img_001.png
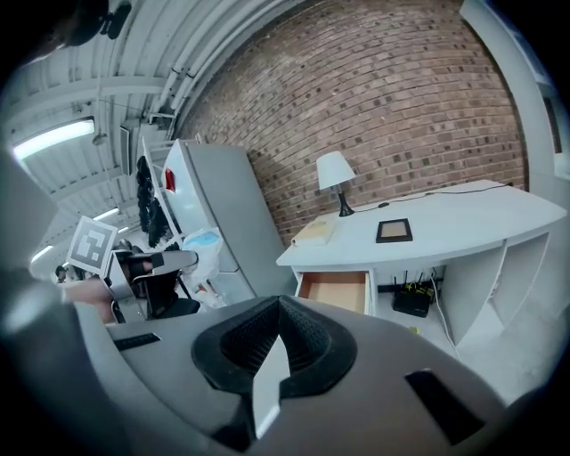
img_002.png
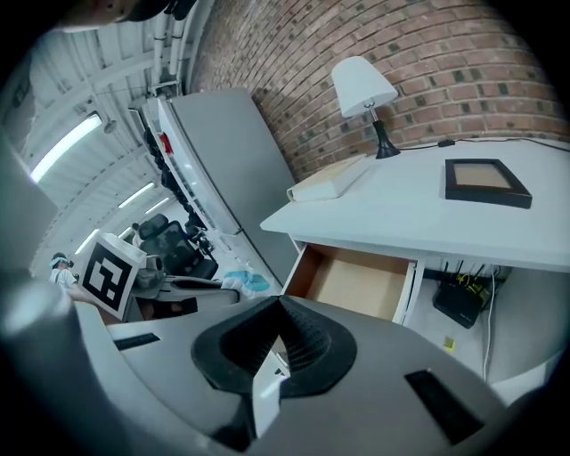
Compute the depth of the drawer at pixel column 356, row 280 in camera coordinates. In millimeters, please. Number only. 337
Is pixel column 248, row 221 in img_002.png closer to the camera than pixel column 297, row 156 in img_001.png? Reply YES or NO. YES
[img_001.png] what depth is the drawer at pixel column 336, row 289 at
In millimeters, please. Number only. 562
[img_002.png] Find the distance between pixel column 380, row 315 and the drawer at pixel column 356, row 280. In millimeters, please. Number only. 115
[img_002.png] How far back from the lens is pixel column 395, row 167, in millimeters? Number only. 265
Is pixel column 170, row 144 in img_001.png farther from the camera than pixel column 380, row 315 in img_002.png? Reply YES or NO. YES
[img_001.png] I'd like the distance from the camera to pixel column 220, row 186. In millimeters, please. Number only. 770
